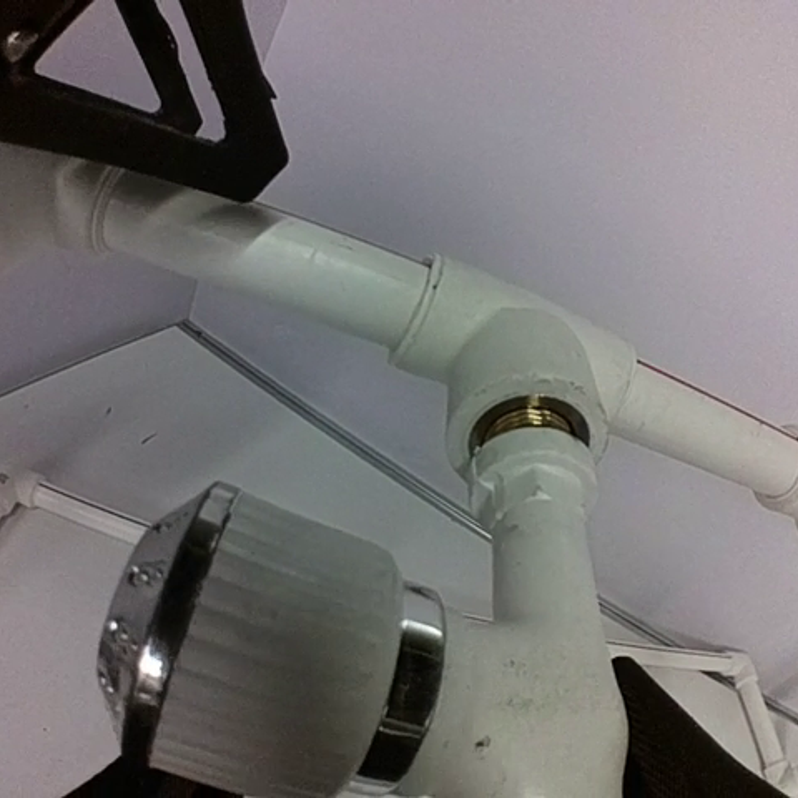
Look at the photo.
How should I move, left or right, to get my gripper in line with the ribbed knob at (271, 699)?

left

So how far away from us is the ribbed knob at (271, 699) in this picture?

5.7 cm

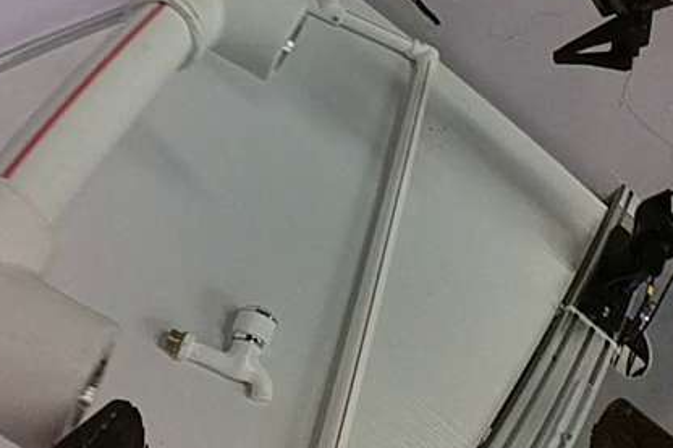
How should I move, left or right, to get my gripper in line with the chunky white pipe fitting at (238, 364)?

left

So how far away from us is the chunky white pipe fitting at (238, 364) in this picture?

47.1 cm

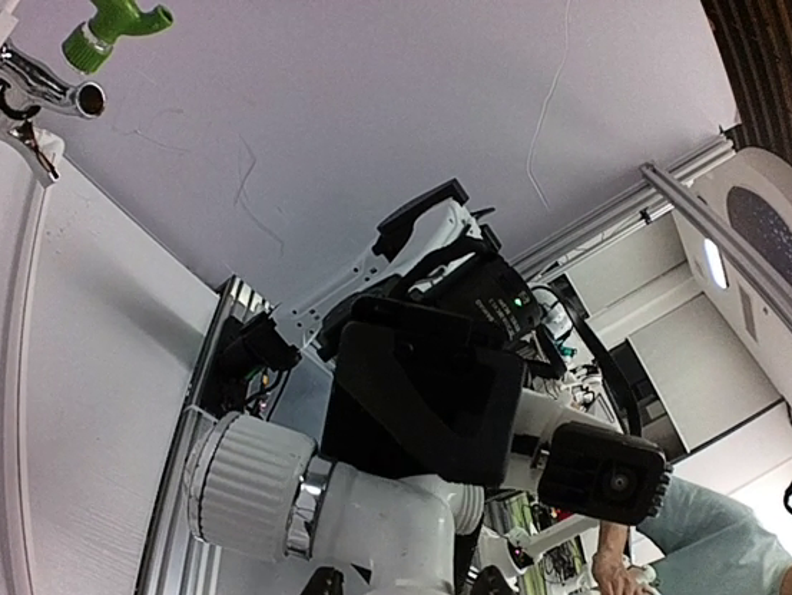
How should I move, left or right, to get my gripper in line with the faucet at (27, 86)?

left

So how far away from us is the faucet at (27, 86) in this picture?

16.5 cm

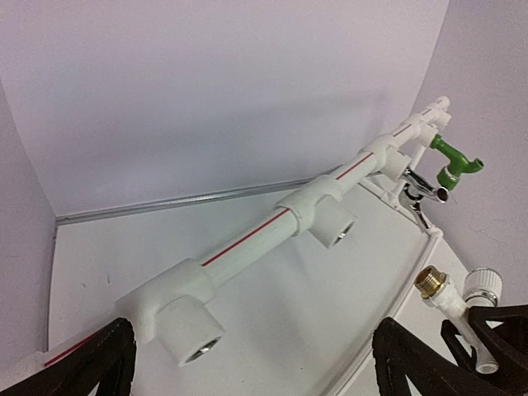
How should I move, left or right, to get my gripper in line with the green faucet?

right

So how far away from us is the green faucet in this picture?

39.6 cm

